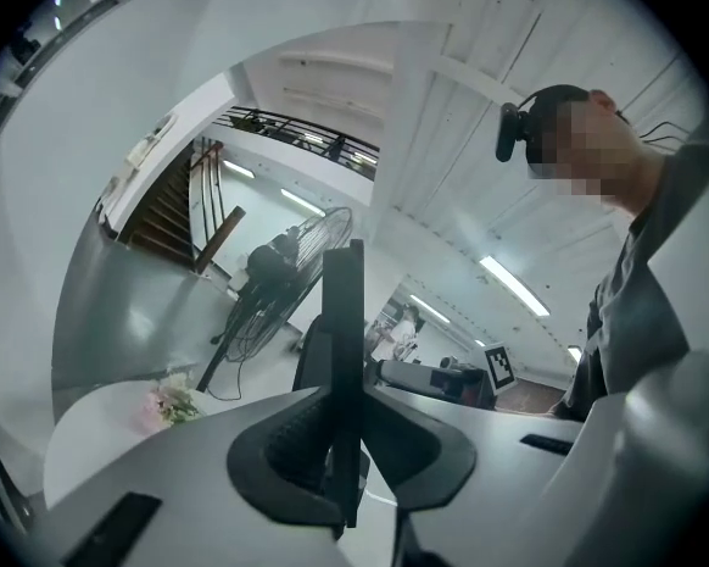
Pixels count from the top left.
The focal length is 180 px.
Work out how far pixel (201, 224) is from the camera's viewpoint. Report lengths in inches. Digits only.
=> 109.9
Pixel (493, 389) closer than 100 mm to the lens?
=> No.
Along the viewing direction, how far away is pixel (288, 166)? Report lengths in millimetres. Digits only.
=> 2918
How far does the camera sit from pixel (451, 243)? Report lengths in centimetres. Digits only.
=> 263.0
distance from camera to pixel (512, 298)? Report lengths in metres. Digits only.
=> 2.569
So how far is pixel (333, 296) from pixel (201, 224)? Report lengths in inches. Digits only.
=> 161.5
